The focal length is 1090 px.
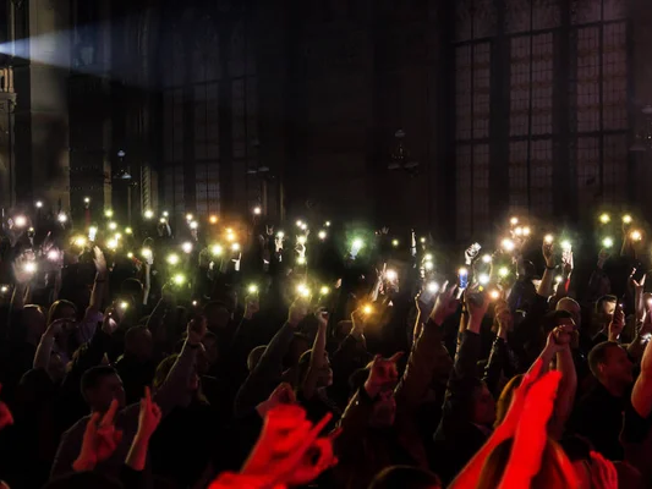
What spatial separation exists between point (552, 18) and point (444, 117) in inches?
134

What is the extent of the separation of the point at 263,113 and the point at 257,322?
1942 centimetres

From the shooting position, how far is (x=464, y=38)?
24.8 m

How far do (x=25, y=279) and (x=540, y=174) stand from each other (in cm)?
1622

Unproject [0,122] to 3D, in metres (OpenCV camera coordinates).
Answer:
(-10.39, -3.89, 34.85)

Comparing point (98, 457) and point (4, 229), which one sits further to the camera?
point (4, 229)

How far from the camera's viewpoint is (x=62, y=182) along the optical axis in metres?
35.5

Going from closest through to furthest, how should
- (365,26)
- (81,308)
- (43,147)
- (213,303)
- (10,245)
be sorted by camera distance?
(213,303) < (81,308) < (10,245) < (365,26) < (43,147)

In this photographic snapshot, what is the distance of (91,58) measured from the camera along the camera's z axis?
113 feet

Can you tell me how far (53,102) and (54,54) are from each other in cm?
151

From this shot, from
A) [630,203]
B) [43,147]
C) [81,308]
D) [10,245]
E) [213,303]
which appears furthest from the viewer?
[43,147]

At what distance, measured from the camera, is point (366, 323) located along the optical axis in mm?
10005

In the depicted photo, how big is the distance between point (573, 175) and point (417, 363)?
682 inches

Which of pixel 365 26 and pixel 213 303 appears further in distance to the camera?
pixel 365 26

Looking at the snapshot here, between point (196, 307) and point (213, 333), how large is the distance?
2.58 meters

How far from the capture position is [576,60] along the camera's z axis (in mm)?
22954

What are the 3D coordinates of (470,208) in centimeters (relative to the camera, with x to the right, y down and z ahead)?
(331, -83, 2512)

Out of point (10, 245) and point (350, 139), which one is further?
point (350, 139)

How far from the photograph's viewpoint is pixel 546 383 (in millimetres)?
3671

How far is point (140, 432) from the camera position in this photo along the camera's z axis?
466 centimetres

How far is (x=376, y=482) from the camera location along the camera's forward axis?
12.5 ft

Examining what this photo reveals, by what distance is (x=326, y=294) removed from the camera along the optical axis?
12915mm

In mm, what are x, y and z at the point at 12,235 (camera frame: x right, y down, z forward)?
(-5663, -166, 19732)
